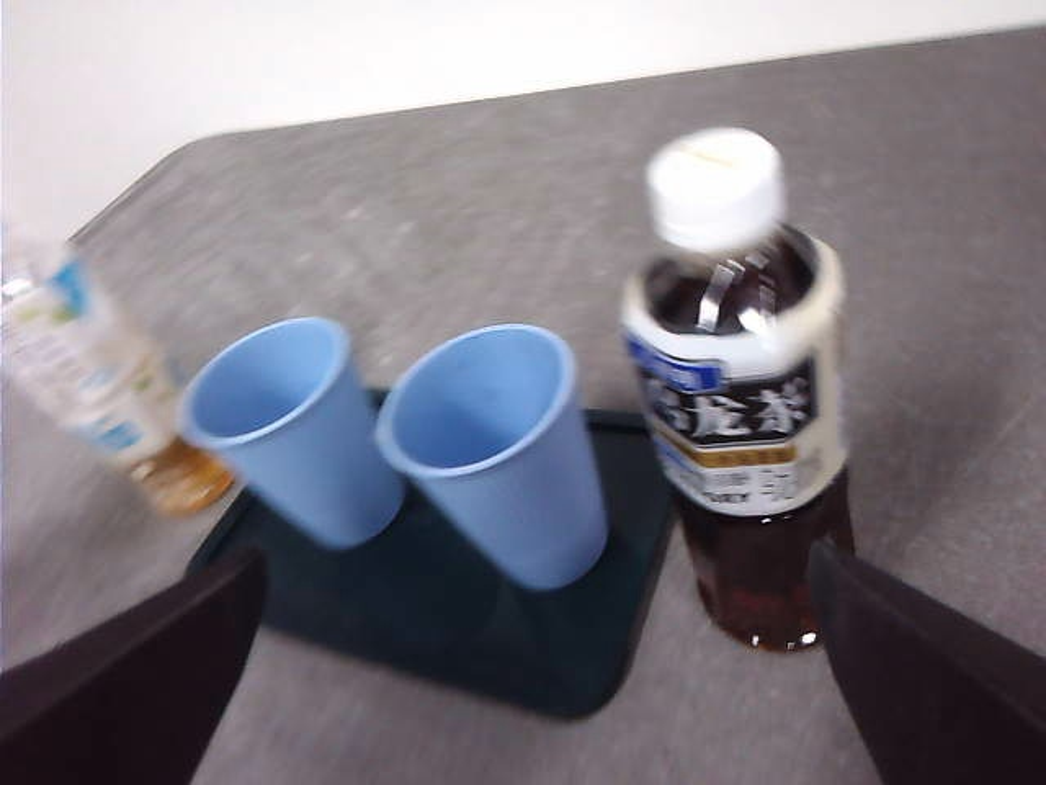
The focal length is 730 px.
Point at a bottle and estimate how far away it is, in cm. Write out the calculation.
Pixel: (731, 314)
Endpoints: (642, 393), (838, 385)
Apparent size = sqrt((838 - 642)**2 + (393 - 385)**2) = 196 px
Real size ~ 5.4 cm
Distance from the camera = focal length * real size / apparent size = 730 * 5.4 / 196 = 20.1 cm
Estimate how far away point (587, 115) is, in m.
0.68
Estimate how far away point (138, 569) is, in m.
0.45
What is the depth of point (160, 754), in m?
0.10
